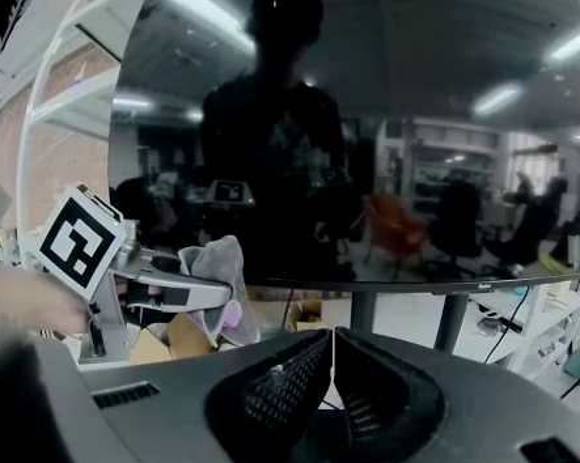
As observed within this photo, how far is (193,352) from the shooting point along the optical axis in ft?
1.75

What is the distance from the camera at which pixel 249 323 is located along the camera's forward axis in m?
0.24

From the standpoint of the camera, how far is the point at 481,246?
0.586 ft

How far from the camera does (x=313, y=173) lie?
22.2cm

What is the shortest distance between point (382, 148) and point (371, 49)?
0.12 meters

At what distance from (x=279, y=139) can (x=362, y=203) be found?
12.2 cm

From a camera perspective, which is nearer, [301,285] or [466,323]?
[301,285]

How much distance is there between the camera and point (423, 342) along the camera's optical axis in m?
0.62

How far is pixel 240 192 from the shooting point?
0.823ft

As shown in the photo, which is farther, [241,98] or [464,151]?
[241,98]

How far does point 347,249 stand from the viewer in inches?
9.05

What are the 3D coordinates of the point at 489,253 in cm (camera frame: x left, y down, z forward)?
(-25.2, 2.9, 17.6)

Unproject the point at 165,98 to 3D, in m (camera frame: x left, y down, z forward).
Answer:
(0.193, -0.192, 0.251)

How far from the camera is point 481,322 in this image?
608 millimetres

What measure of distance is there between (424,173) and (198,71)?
326mm

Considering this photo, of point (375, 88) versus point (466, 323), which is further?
point (466, 323)

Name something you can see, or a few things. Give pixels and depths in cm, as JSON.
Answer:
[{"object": "dark TV screen", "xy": [434, 105], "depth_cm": 16.5}]

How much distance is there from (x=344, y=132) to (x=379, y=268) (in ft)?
0.55
